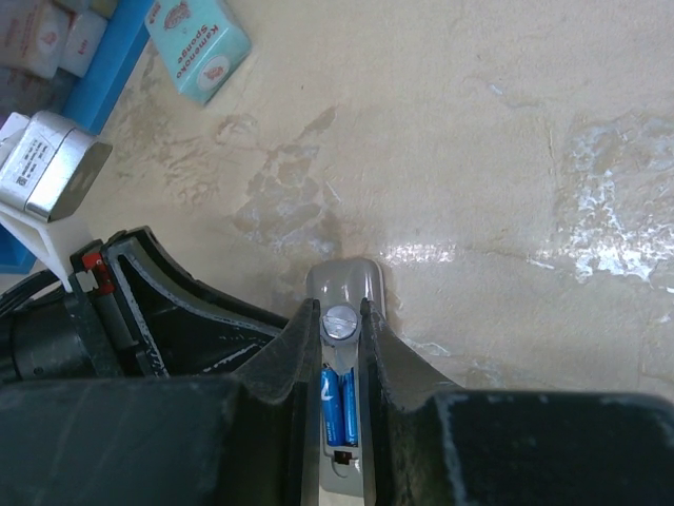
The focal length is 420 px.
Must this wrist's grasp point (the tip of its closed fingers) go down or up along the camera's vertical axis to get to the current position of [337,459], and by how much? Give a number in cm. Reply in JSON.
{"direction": "down", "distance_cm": 9.2}

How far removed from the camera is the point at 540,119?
0.21m

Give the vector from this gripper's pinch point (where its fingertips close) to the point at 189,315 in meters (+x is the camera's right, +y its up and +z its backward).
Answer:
(-0.077, -0.010, -0.057)

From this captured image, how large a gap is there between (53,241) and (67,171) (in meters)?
0.03

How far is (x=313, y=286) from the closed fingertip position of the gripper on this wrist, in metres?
0.10

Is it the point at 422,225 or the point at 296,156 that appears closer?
the point at 422,225

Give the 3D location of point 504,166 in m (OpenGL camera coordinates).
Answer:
(0.085, 0.050, -0.219)

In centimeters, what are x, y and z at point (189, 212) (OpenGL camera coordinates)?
(-13.4, 4.0, -35.3)

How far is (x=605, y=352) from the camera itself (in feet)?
0.61

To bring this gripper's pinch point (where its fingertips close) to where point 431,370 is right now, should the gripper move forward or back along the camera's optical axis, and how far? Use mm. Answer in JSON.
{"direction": "back", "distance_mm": 66}

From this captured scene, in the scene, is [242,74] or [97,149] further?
[242,74]

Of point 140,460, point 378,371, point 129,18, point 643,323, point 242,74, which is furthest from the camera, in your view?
point 129,18

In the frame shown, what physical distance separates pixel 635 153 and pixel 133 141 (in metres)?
0.42

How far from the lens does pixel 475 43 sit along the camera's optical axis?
0.23 metres

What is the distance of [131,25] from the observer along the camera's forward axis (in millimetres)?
419

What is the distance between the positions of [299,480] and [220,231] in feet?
0.93

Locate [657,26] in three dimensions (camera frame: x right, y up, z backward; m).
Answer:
(0.144, 0.107, -0.190)

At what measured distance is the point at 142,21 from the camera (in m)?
0.41

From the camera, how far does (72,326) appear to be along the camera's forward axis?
19.4 centimetres

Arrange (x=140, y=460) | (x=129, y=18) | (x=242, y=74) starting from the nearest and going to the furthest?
(x=140, y=460)
(x=242, y=74)
(x=129, y=18)

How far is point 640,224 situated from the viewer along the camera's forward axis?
184 mm

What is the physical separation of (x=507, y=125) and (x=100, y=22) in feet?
1.47

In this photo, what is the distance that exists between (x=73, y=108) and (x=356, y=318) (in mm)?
497

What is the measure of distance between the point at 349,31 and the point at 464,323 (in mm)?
211

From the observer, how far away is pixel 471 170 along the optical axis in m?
0.23

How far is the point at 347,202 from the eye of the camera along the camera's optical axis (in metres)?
0.27

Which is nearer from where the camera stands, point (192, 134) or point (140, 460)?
point (140, 460)
